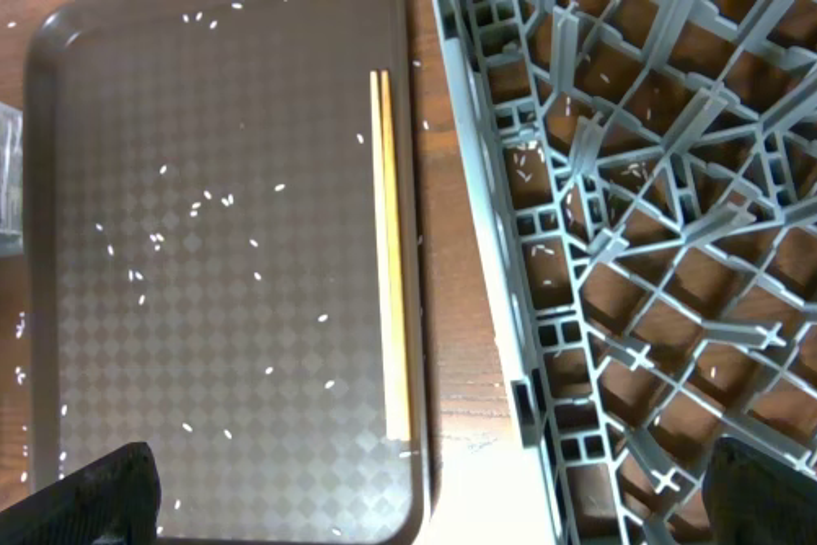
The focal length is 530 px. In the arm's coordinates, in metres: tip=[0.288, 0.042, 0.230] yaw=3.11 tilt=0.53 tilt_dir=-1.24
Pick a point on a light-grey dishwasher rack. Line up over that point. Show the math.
Light-grey dishwasher rack: pixel (702, 245)
Where the gripper would land: (501, 393)
Error right in the picture ~ 0.105 m
Error up in the picture ~ 0.074 m
Picture right, in the arm's axes = (cos(yaw), sin(yaw)) = (cos(3.11), sin(3.11)) = (-1.000, 0.032)
Picture up, in the arm's axes = (-sin(yaw), cos(yaw)) = (-0.032, -1.000)
Move = error right * picture right + error up * picture up = 0.105 * (-1.000, 0.032) + 0.074 * (-0.032, -1.000) = (-0.107, -0.071) m
New position = tip + move = (0.288, 0.042) + (-0.107, -0.071) = (0.181, -0.029) m
Length of the move = sqrt((-0.107)**2 + (-0.071)**2) = 0.128 m
Lined up before moving (within 0.02 m)? 0.128 >= 0.02, so no
